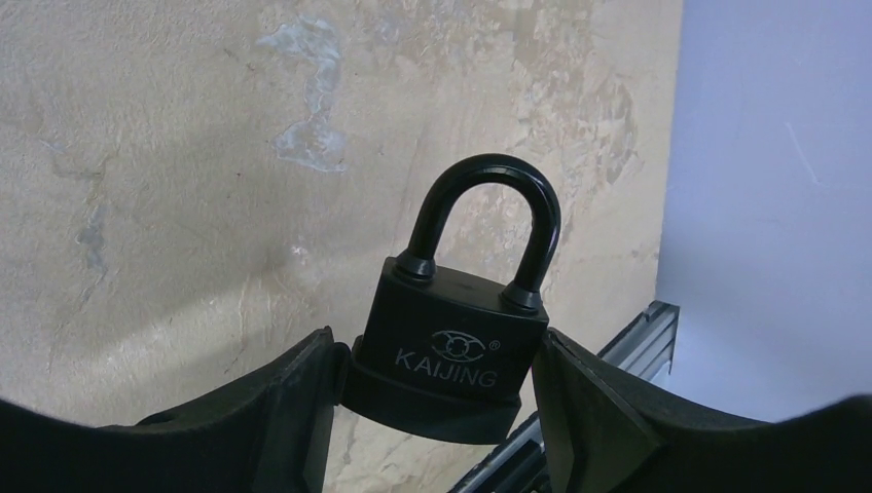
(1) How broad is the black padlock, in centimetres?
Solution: About 5.1 cm.
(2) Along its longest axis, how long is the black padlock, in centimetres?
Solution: I'd say 8.6 cm.
